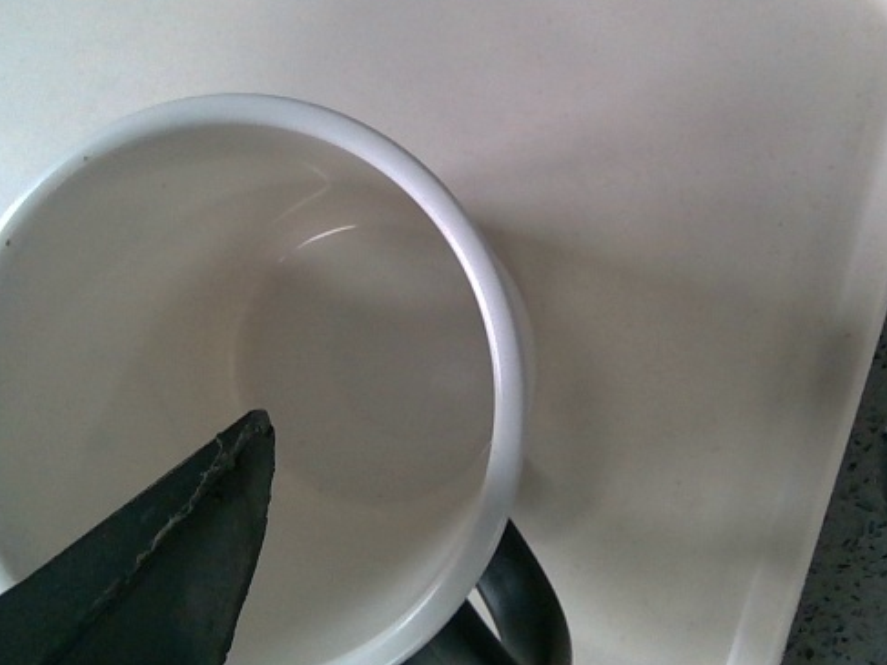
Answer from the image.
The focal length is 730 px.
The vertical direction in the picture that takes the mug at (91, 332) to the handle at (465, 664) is down.
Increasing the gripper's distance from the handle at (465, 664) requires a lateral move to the right.
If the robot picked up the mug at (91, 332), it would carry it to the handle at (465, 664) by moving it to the right in the frame.
